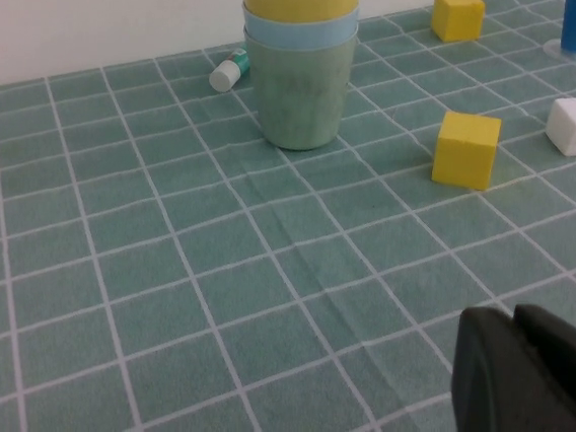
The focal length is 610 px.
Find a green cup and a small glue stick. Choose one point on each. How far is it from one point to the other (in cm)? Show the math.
Green cup: at (300, 86), depth ≈ 41.1 cm
Small glue stick: at (234, 66), depth ≈ 53.8 cm
Offset across the image ≈ 6.5 cm
Depth offset = 53.8 - 41.1 = 12.7 cm
Total distance = sqrt(offset across the image^2 + depth offset^2) = sqrt(6.5^2 + 12.7^2) = 14.3 cm
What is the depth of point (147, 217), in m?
0.40
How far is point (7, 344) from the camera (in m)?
0.32
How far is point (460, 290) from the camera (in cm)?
33.9
